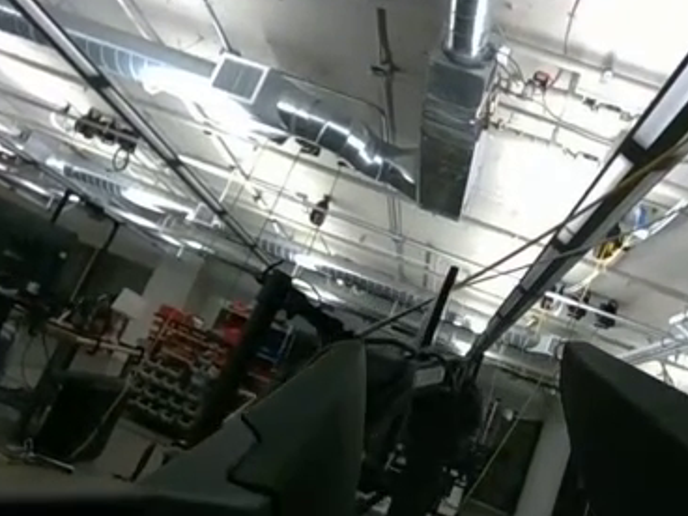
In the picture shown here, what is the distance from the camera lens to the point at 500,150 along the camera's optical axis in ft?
11.161

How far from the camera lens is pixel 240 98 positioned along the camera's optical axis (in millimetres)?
3515

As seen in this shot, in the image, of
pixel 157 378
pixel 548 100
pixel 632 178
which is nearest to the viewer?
pixel 632 178

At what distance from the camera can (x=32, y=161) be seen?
528.6cm

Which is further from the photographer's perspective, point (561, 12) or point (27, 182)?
point (27, 182)

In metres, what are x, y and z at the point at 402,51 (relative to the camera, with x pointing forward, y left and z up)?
(3.022, -0.301, 1.036)

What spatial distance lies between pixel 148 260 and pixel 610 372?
17.218 ft

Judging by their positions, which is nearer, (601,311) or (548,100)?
(548,100)

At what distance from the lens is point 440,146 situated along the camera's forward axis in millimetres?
3166

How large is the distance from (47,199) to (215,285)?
5.319ft

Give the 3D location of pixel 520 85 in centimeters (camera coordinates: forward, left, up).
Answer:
(283.3, -85.1, 83.1)

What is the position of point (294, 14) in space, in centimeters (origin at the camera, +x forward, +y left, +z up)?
(309.0, 24.1, 122.8)

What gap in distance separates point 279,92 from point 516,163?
56.28 inches

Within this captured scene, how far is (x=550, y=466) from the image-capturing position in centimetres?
436.4

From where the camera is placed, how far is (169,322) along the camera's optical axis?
4559 mm

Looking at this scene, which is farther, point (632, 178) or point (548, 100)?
point (548, 100)

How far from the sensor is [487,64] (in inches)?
97.32

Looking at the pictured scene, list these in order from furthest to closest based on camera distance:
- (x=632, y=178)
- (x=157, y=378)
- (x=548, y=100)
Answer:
(x=157, y=378) > (x=548, y=100) > (x=632, y=178)

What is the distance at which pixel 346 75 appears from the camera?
3419mm

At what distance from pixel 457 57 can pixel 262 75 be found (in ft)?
4.708

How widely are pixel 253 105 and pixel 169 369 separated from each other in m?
2.034

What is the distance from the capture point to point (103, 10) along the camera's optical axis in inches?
148.91

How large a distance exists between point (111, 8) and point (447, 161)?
2.203 meters
